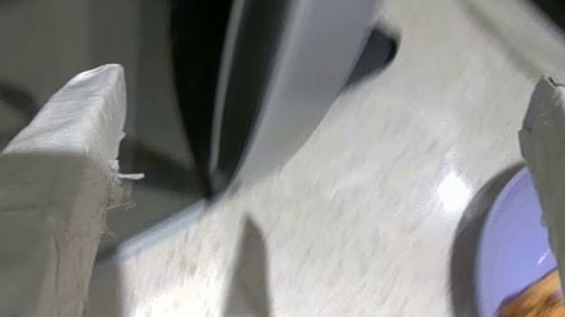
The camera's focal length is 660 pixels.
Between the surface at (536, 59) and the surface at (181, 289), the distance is 25.9 centimeters.
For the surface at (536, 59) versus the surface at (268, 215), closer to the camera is the surface at (268, 215).
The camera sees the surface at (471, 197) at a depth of 34.4 centimeters.
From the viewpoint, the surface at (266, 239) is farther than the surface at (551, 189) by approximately 19.5 centimeters.
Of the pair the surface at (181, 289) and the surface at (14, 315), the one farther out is the surface at (181, 289).
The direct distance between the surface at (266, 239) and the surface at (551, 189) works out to 20.6 centimeters.
